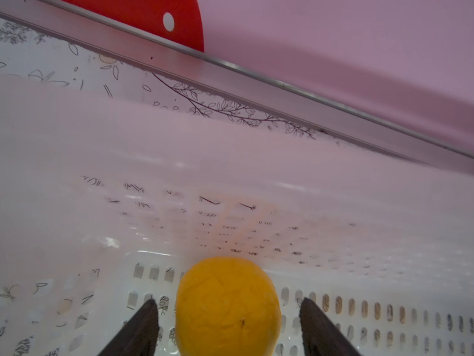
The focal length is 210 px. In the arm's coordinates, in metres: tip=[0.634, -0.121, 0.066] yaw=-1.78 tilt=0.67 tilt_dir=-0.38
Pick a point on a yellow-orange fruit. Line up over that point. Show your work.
Yellow-orange fruit: pixel (228, 319)
Where the gripper would land: (228, 312)
Offset right in the image ≈ -0.001 m
Offset up in the image ≈ -0.002 m
Image right, in the arm's axes = (cos(yaw), sin(yaw)) = (cos(-1.78), sin(-1.78)) = (-0.208, -0.978)
Image up, in the arm's axes = (-sin(yaw), cos(yaw)) = (0.978, -0.208)
Move = offset right × image right + offset up × image up = -0.001 × (-0.208, -0.978) + (-0.002) × (0.978, -0.208) = (-0.002, 0.001) m
Goal = tip + move = (0.634, -0.121) + (-0.002, 0.001) = (0.632, -0.120) m
Length of the move = √((-0.002)² + 0.001²) = 0.002 m
Lined up before moving (within 0.02 m)? 0.002 < 0.02, so yes
